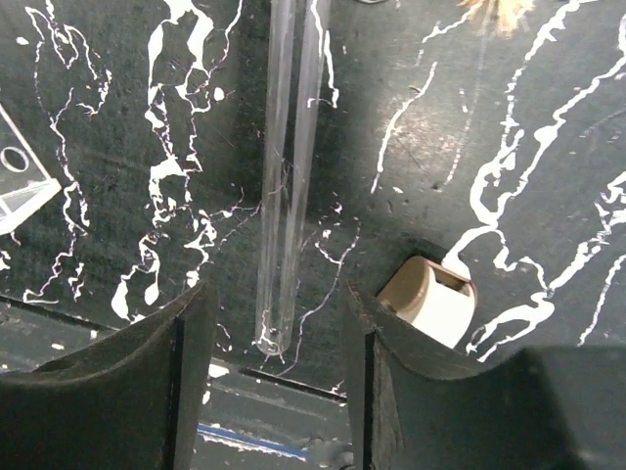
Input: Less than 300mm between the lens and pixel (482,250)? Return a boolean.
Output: True
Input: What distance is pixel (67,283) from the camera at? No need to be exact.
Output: 212mm
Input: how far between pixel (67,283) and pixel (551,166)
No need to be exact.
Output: 229mm
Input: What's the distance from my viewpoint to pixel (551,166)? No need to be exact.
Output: 168mm
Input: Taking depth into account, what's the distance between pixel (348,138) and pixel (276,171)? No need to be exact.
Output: 32mm
